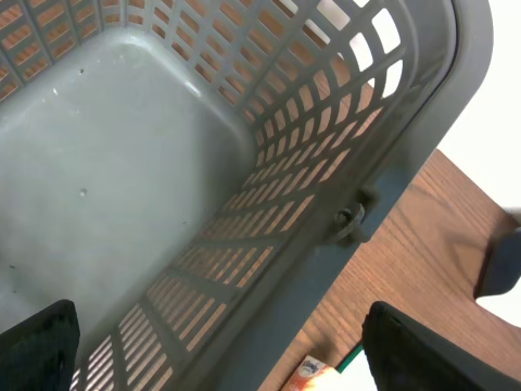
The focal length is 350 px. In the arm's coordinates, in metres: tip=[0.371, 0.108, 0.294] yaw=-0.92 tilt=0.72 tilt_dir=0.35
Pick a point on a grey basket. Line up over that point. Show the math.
Grey basket: pixel (162, 188)
Where the gripper would land: (149, 289)
Gap right in the picture ≈ 0.011 m
Gap up in the picture ≈ 0.105 m
Picture right, in the arm's axes = (cos(yaw), sin(yaw)) = (cos(-0.92), sin(-0.92)) = (0.606, -0.796)
Picture up, in the arm's axes = (-sin(yaw), cos(yaw)) = (0.796, 0.606)
Move = gap right * picture right + gap up * picture up = 0.011 * (0.606, -0.796) + 0.105 * (0.796, 0.606) = (0.090, 0.055) m
New position = tip + move = (0.371, 0.108) + (0.090, 0.055) = (0.461, 0.163) m
Distance to move = sqrt(0.090^2 + 0.055^2) = 0.105 m
Already lined up (within 0.02 m)? 0.105 >= 0.02, so no
